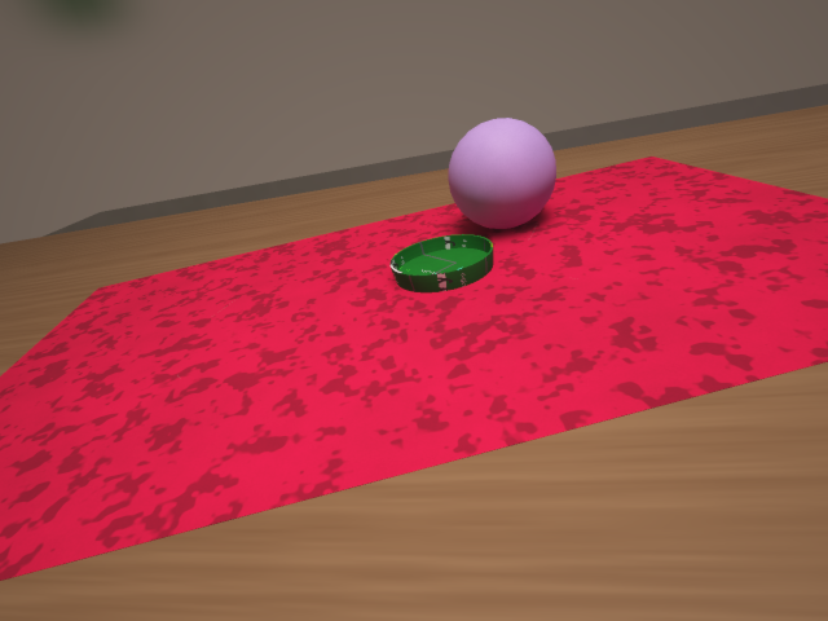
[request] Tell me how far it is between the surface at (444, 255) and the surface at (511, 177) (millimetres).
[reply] 61
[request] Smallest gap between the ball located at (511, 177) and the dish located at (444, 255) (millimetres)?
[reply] 17
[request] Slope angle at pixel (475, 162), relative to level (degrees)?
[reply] 62
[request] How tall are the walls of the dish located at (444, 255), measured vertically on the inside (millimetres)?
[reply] 8
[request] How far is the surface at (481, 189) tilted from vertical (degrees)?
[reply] 1
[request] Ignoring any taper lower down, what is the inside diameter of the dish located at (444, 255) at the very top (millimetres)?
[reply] 59
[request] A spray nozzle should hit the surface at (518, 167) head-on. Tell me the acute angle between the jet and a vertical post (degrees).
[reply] 74
